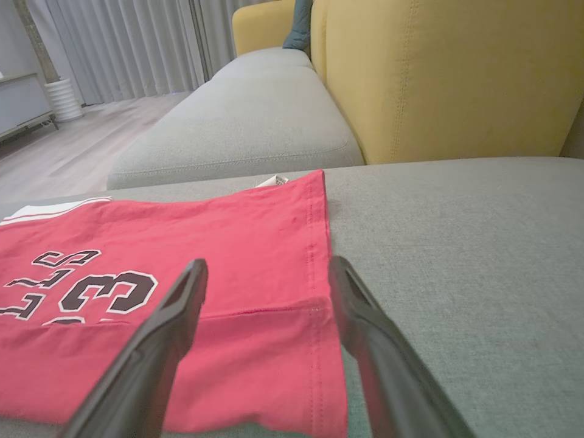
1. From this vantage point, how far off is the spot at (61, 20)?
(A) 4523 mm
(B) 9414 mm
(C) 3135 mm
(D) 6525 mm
C
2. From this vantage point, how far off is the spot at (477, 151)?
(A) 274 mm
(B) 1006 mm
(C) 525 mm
C
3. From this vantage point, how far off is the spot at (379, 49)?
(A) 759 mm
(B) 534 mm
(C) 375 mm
B
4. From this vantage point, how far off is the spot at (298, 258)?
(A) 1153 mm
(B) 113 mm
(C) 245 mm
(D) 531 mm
C
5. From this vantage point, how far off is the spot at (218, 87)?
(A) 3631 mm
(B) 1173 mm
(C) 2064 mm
B
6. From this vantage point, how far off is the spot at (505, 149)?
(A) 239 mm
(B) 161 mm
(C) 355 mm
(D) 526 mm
D
